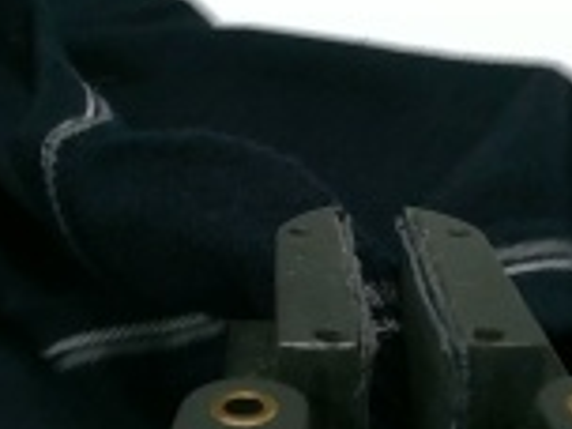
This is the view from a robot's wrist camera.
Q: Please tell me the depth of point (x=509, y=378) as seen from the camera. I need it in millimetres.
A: From the viewpoint of this photo, point (x=509, y=378) is 78 millimetres away.
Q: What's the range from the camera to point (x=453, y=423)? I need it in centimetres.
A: Point (x=453, y=423) has a depth from the camera of 7.9 centimetres.
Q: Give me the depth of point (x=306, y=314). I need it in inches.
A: The distance between the lens and point (x=306, y=314) is 3.3 inches.
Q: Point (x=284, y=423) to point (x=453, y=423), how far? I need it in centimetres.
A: The direct distance between point (x=284, y=423) and point (x=453, y=423) works out to 1.9 centimetres.
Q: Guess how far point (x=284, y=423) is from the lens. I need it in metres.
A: The distance between the lens and point (x=284, y=423) is 0.070 metres.
